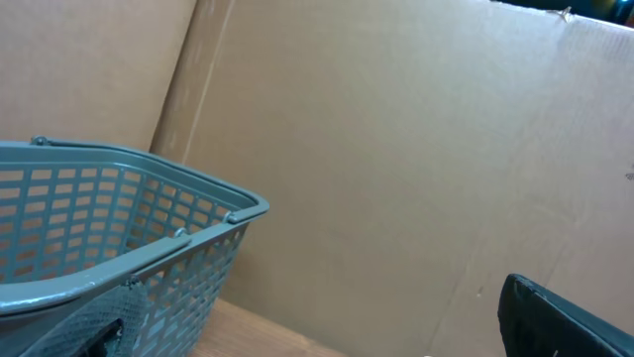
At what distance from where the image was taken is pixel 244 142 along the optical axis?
74.1 cm

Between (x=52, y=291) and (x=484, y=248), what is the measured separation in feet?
2.127

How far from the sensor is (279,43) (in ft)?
2.339

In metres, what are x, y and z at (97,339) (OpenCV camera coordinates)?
(-0.051, 0.037, 0.074)

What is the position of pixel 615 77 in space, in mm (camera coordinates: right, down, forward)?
(516, -175, 552)

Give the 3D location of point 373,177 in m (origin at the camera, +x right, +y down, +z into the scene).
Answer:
(0.115, -0.004, 0.663)

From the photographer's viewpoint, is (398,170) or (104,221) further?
(398,170)

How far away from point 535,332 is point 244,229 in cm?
42.2

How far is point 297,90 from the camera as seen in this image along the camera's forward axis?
2.304 feet

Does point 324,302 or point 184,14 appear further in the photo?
point 184,14

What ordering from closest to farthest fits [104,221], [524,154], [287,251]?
[104,221], [524,154], [287,251]

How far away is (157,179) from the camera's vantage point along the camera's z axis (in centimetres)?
55.1

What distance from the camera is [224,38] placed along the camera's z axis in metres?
0.752

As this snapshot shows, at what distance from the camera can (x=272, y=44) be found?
718 mm

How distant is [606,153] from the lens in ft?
1.842

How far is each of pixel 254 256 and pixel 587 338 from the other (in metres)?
0.714

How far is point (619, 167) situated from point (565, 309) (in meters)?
0.681

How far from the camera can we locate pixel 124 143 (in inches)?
28.65

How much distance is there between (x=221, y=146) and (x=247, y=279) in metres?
0.314

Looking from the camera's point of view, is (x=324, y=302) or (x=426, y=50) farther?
(x=324, y=302)

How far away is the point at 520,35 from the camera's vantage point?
582 mm

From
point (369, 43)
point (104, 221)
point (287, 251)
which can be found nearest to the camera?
point (104, 221)

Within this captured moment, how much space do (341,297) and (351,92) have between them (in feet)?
1.428
